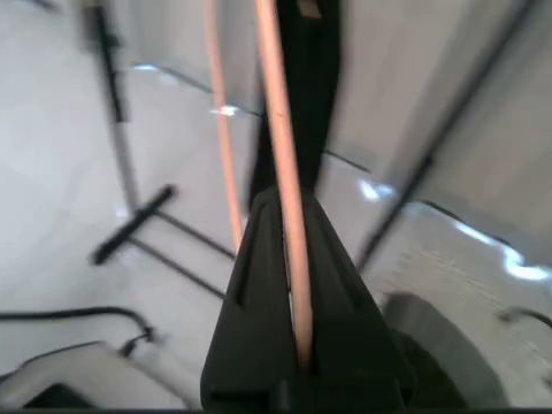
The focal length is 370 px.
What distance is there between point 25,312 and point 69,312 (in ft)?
0.41

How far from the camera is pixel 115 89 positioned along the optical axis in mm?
877

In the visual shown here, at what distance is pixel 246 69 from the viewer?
1.64m

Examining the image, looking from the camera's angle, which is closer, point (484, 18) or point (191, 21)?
point (484, 18)

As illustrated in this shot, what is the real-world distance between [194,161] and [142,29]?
75.4 centimetres

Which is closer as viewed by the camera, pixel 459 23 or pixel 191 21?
pixel 459 23

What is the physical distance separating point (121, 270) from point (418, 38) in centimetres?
121.7

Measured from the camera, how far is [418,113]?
1.36 m

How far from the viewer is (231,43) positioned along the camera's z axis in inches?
61.70

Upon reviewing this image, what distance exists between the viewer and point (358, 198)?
61.85 inches

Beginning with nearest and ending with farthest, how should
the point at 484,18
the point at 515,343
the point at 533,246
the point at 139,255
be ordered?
the point at 515,343 → the point at 484,18 → the point at 139,255 → the point at 533,246

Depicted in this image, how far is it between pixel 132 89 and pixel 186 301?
112.2cm

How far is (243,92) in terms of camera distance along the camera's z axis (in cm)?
172.6

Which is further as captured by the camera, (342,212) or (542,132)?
(342,212)

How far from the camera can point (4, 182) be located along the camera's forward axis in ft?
4.30

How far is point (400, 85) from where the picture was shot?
1.35 meters

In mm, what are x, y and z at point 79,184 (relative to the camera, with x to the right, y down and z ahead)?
(-747, -85, 1366)

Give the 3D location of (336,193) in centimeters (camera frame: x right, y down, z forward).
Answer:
(24.9, -5.4, 157.1)

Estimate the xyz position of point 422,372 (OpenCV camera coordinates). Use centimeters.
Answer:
(39.7, 44.9, 102.8)

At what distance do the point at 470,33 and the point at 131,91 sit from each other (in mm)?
1403

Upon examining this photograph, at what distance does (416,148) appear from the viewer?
142.3 centimetres

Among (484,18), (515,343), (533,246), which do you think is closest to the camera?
(515,343)

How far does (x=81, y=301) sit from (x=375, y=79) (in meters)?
1.25
